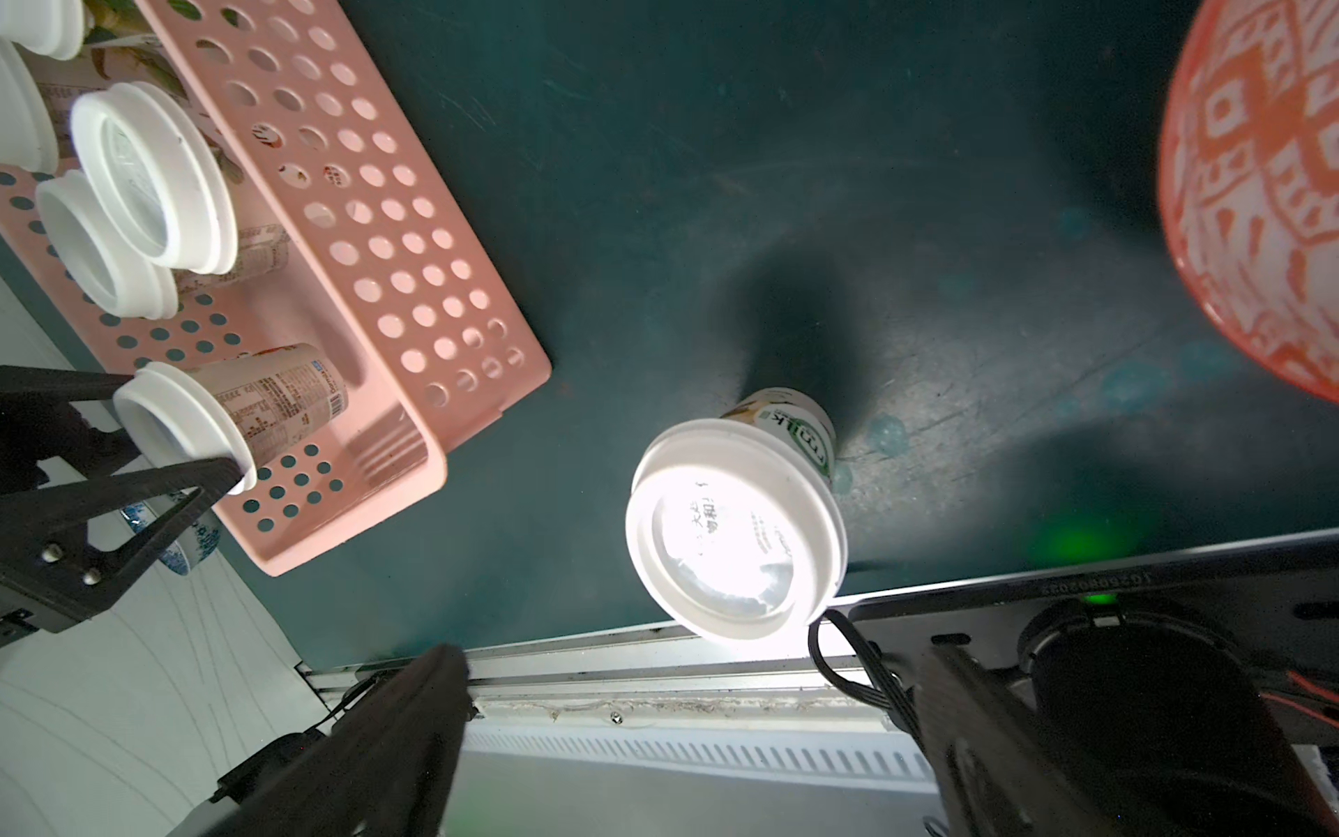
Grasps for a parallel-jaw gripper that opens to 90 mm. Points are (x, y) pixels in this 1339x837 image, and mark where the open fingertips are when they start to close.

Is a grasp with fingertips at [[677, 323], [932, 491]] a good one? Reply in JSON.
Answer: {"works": false, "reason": "slips"}

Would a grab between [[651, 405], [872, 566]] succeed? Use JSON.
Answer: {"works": true}

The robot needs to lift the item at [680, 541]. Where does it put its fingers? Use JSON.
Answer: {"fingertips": [[644, 421], [872, 566]]}

